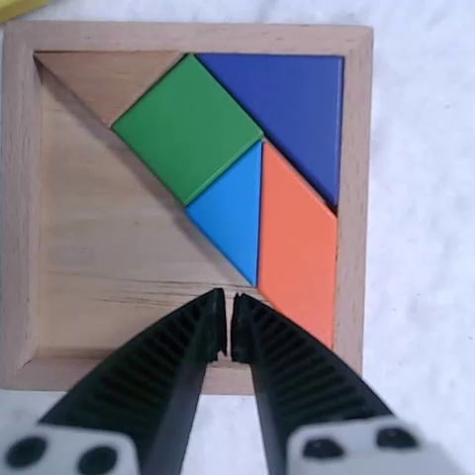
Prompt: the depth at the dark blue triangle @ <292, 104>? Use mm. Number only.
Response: 141

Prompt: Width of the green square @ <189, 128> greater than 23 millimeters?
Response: yep

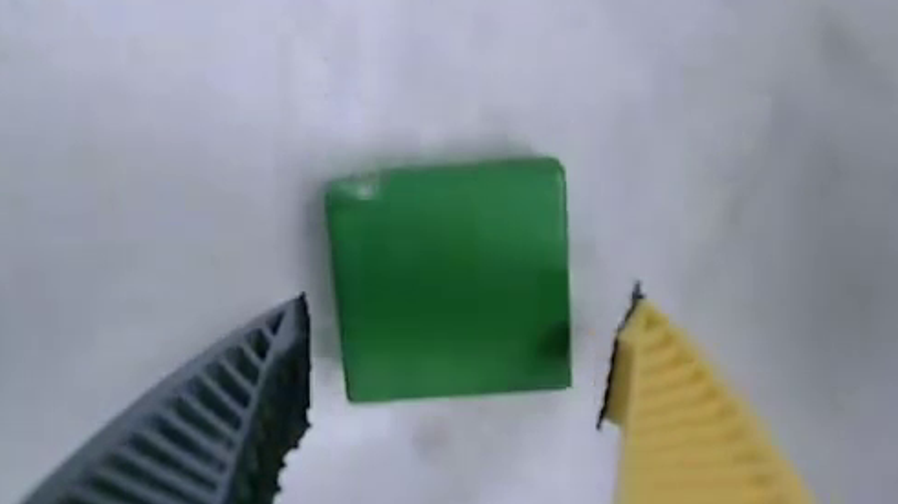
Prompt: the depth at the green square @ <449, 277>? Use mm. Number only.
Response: 124

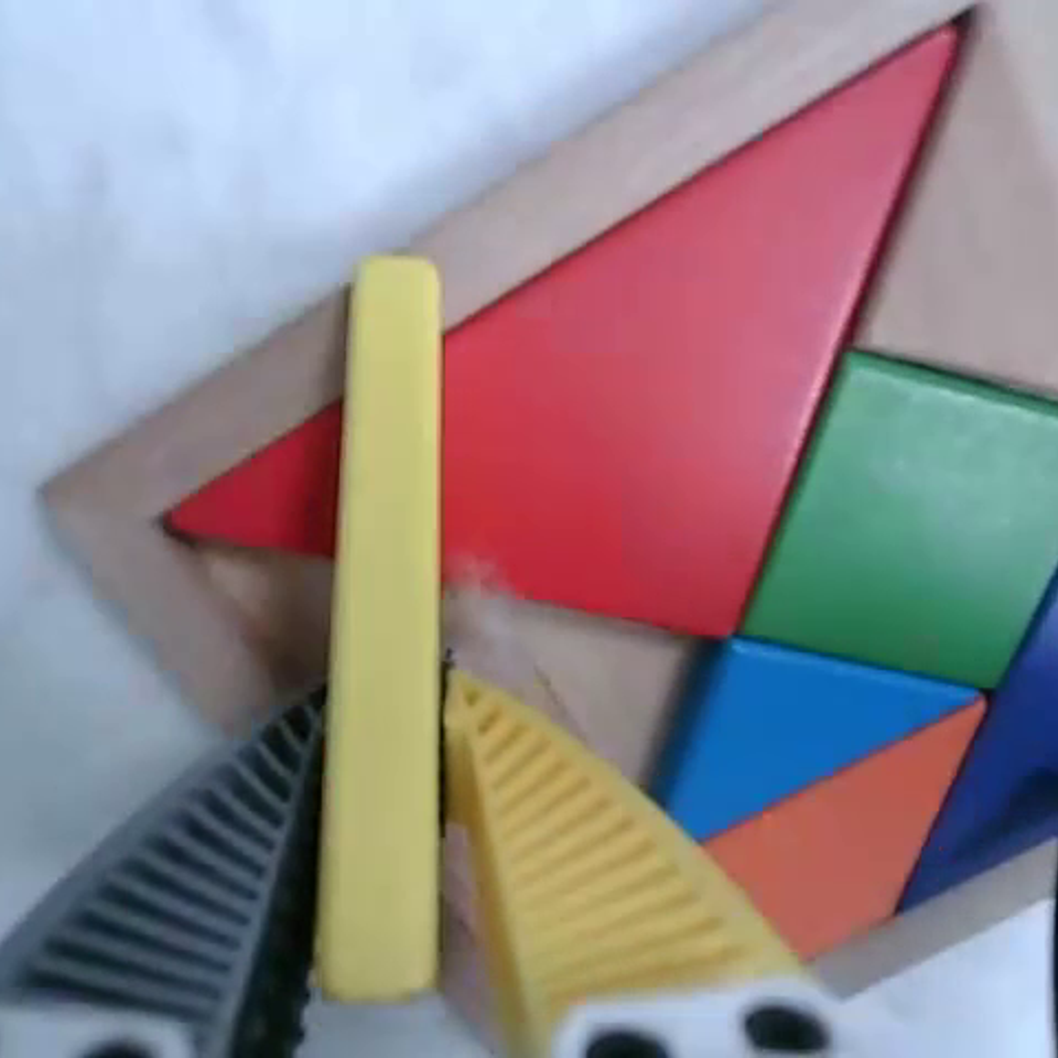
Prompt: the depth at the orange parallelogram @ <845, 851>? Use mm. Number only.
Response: 129

